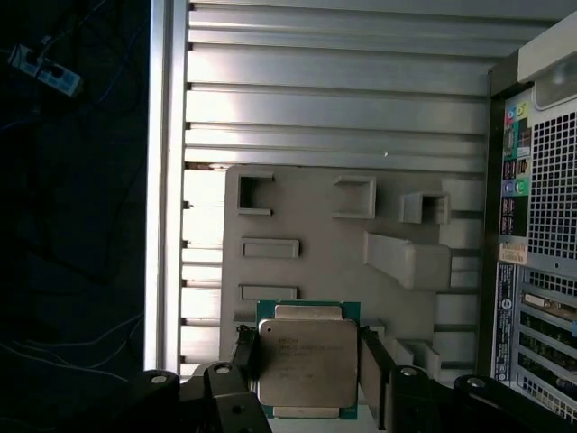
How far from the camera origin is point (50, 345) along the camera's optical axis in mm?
1202

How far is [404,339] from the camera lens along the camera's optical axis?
366 millimetres

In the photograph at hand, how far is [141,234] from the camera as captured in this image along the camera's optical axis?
118.7 cm

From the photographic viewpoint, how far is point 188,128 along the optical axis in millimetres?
363

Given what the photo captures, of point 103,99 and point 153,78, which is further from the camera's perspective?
point 103,99

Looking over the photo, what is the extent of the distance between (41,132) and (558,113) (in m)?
1.37

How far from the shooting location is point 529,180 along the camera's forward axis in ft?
1.02

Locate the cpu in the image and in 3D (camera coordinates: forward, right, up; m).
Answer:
[308,361], at (0.149, 0.009, -0.058)

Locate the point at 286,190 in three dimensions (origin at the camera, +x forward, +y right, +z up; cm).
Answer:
(35.7, 0.0, 3.2)

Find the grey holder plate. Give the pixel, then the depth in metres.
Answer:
[315, 225], 0.358 metres

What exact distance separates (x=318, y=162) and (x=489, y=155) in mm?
167

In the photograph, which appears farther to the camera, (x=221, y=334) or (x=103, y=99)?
(x=103, y=99)

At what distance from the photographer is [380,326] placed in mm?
342

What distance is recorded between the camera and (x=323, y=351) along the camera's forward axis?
0.15m

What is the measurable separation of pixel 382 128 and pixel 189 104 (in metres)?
0.20

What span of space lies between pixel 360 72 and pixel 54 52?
4.052ft

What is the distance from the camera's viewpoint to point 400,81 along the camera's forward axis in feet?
1.19

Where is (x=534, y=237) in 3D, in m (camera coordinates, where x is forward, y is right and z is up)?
(0.303, 0.212, -0.012)

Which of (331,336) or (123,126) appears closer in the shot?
(331,336)
